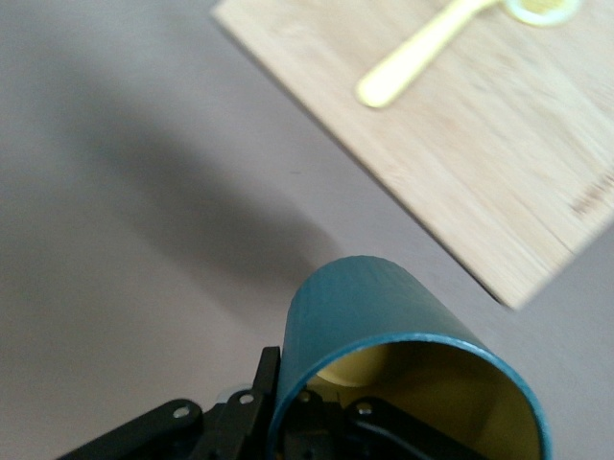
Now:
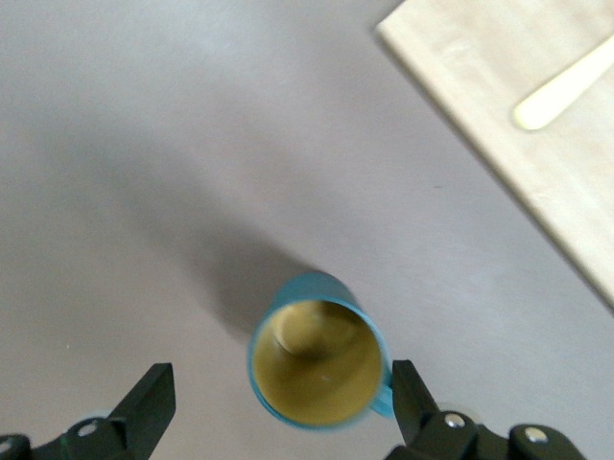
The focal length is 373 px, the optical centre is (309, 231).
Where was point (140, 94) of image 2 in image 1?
out of view
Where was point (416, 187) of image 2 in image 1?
[269, 174]
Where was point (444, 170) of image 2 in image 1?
[296, 154]
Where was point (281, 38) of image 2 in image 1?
[121, 33]
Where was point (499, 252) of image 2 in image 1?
[363, 235]
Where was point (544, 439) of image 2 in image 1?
on the gripper
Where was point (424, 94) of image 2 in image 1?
[269, 78]
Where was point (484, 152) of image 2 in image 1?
[333, 134]
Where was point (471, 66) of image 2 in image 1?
[310, 46]
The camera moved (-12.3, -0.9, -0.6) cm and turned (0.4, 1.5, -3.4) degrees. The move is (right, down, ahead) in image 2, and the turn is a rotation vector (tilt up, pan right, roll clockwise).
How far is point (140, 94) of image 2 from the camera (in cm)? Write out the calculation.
Match in image 1: out of view, so can't triangulate
Depth by eye ≈ 29.2 cm
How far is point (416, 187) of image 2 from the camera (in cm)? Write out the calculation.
Match in image 1: (269, 174)
Lens distortion: small
Without the rotation = (269, 174) rotated by (-0.4, -1.5, 3.4) degrees = (263, 174)
Parallax in x = 263 - 416 = -153 px
Pixels from centre = 263 - 309 = -46 px
Depth = (focal length × move right - pixels from centre × move ahead) / parallax = (373 × (-12.3) - (-46) × (-0.6)) / (-153) = (-4587.9 - 27.6) / (-153) = -4615.5 / (-153) = 30.2 cm
